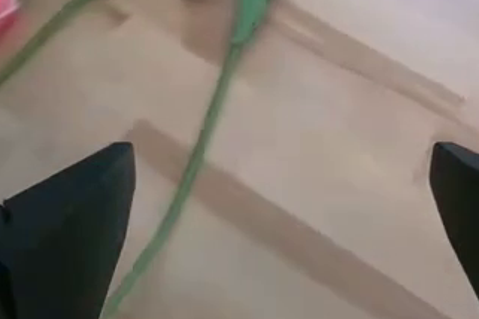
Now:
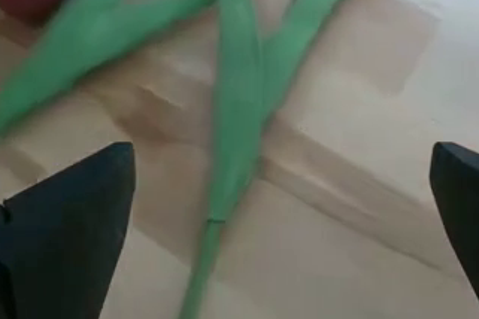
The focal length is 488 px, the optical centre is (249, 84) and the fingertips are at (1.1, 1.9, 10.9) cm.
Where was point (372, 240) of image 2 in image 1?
[330, 61]
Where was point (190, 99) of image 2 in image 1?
out of view
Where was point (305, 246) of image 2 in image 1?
[289, 61]
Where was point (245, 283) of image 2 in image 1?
[254, 83]
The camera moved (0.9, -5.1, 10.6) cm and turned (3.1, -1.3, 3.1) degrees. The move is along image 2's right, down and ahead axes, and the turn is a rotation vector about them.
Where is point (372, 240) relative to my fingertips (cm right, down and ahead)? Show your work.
Match in image 1: (330, 61)
Lens distortion: small
Corrected for the turn = (330, 61) rotated by (-3.1, 1.3, -3.1) degrees = (341, 83)
Disparity in y = 83 - 240 = -157 px
Pixels from centre = 83 - 84 = -1 px
Depth = (focal length × move down - pixels from centre × move ahead) / disparity = (488 × (-5.1) - (-1) × 10.6) / (-157) = (-2488.8 - (-10.6)) / (-157) = -2478.2 / (-157) = 15.8 cm
Right of the camera = (x - centre x) × depth / focal length = (372 - 249) × 15.8 / 488 = 4.0 cm
Down from the camera = (y - centre y) × depth / focal length = (240 - 84) × 15.8 / 488 = 5.1 cm
Offset = (right, down, depth) - fingertips = (4.0, 5.1, 15.8) - (1.1, 1.9, 10.9) = (2.9, 3.2, 4.9) cm
Between the fingers? no
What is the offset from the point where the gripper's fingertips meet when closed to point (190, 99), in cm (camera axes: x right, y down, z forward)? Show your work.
Match in image 1: out of view, so can't triangulate
Depth by eye ≈ 18.4 cm
Right of the camera = (x - centre x) × depth / focal length = (190 - 249) × 18.4 / 488 = -2.2 cm
Down from the camera = (y - centre y) × depth / focal length = (99 - 84) × 18.4 / 488 = 0.6 cm
Offset = (right, down, depth) - fingertips = (-2.2, 0.6, 18.4) - (1.1, 1.9, 10.9) = (-3.3, -1.3, 7.5) cm
Between the fingers? no
